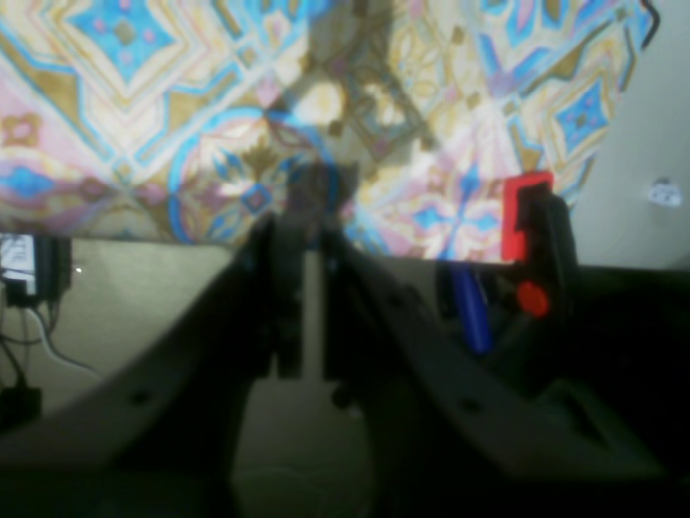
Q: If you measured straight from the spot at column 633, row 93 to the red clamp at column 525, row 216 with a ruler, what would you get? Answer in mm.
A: Around 90 mm.
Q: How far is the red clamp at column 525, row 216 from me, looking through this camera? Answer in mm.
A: It's 241 mm away.
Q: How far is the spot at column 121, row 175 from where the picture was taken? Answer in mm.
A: Roughly 170 mm from the viewpoint.
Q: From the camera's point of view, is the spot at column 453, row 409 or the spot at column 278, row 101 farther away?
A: The spot at column 278, row 101 is more distant.
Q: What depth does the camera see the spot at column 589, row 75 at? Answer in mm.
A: Its depth is about 225 mm.
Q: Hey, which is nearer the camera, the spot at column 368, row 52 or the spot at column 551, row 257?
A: Going with the spot at column 368, row 52.
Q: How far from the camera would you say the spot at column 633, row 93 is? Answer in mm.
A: Around 240 mm.
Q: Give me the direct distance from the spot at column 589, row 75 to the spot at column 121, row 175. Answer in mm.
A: About 246 mm.
